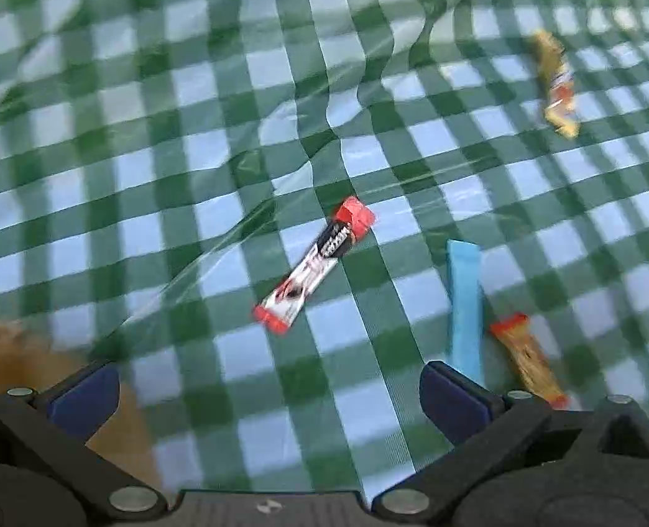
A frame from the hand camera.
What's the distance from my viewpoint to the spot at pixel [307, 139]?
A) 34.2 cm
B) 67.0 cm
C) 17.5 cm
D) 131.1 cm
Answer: A
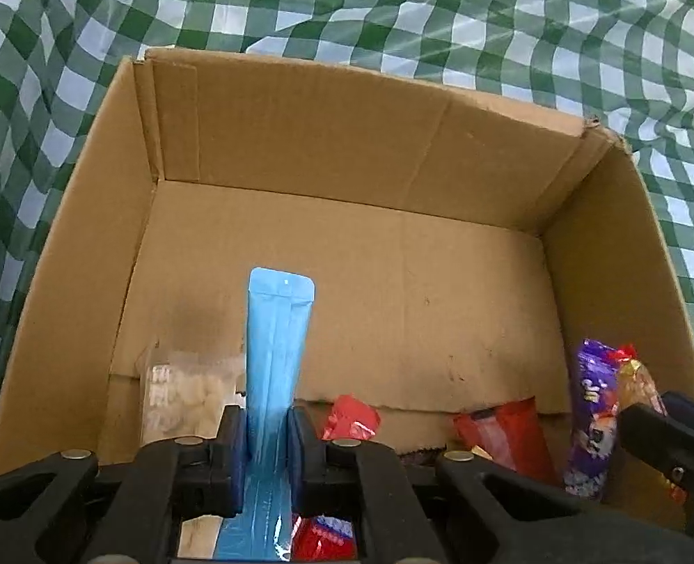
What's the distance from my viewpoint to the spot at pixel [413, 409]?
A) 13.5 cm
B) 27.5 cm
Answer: B
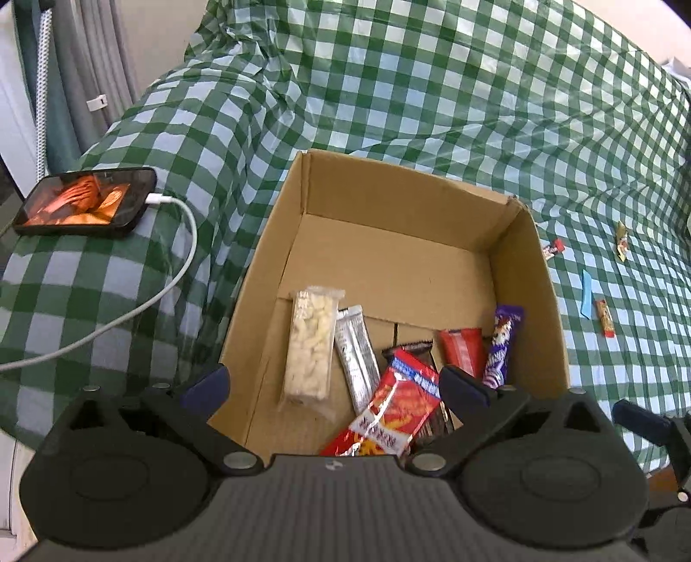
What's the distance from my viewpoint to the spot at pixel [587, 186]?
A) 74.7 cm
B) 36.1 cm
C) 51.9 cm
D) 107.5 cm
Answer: C
